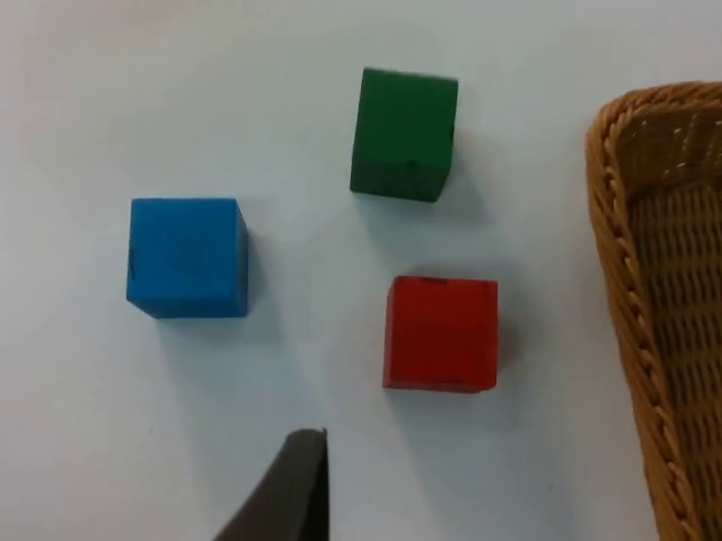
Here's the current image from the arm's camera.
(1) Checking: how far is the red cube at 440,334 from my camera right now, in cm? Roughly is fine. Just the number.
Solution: 31
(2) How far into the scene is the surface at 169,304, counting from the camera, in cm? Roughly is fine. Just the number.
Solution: 32
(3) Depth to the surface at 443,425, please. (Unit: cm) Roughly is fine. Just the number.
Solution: 35
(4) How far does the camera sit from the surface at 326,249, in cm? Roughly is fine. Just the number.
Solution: 37
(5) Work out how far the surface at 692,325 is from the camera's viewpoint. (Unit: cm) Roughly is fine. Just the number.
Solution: 36
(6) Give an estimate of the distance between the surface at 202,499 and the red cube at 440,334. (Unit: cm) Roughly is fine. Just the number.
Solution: 14
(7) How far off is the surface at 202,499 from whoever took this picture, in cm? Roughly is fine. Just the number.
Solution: 34
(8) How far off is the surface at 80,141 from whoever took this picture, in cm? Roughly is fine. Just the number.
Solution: 38
